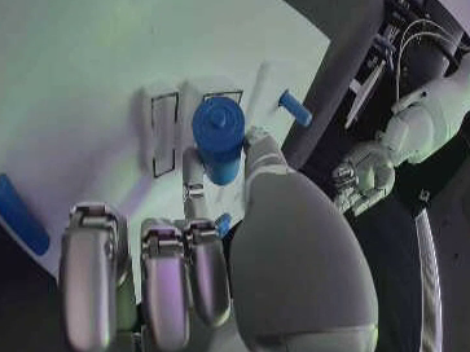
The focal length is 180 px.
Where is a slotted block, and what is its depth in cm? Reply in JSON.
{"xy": [165, 128], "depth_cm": 11.1}
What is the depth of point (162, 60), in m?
0.09
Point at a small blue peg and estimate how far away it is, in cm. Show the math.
Pixel: (295, 105)
Edge pixels: (280, 95), (310, 125)
Size in the image = sqrt((310 - 280)**2 + (125 - 95)**2) = 42 px
Real size ~ 4.6 cm
Distance = focal length * real size / size in the image = 180 * 4.6 / 42 = 19.7 cm
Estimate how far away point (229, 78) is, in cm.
13.3
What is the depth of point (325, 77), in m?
0.29
